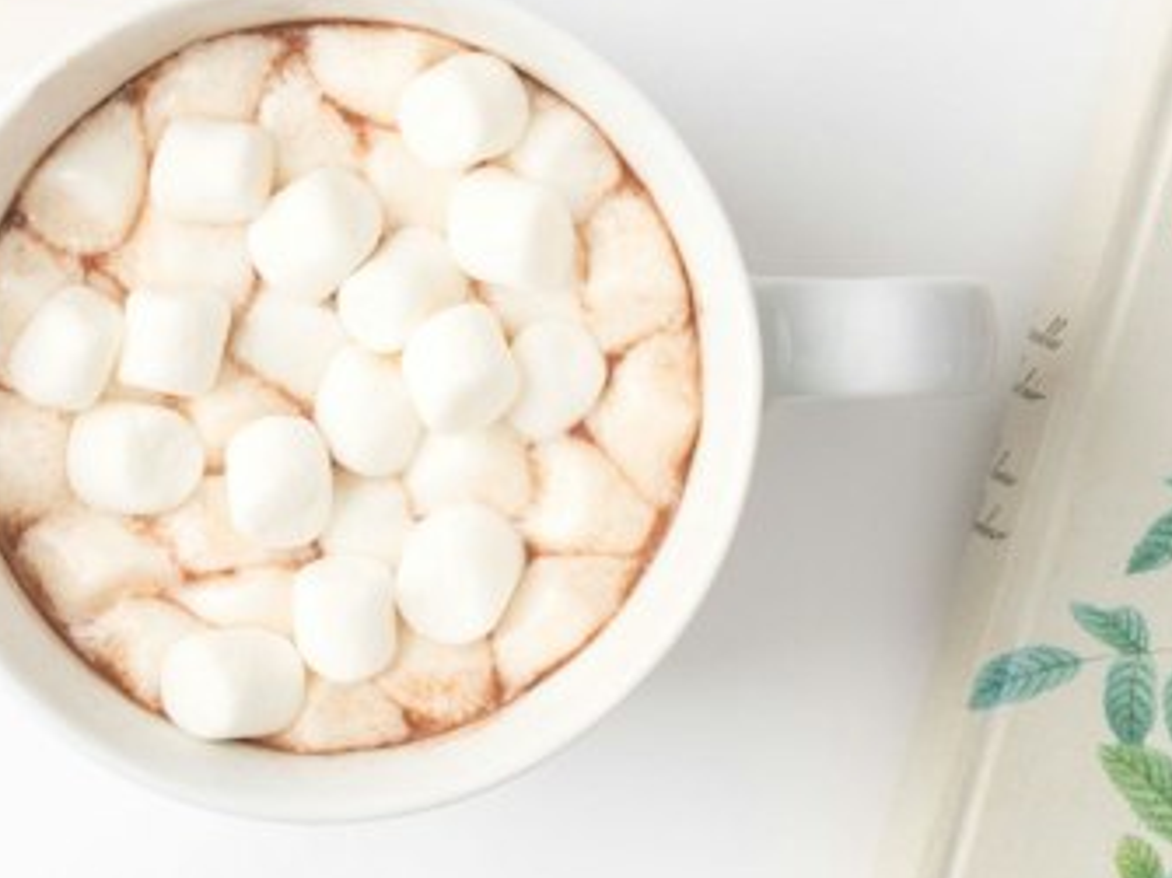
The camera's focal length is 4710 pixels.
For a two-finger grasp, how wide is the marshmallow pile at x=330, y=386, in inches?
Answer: 3.7 in
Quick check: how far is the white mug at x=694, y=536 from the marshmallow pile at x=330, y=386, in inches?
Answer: 2.0 in
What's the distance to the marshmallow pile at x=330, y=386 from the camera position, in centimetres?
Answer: 61.3 cm
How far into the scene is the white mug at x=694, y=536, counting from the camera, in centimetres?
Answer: 60.5 cm
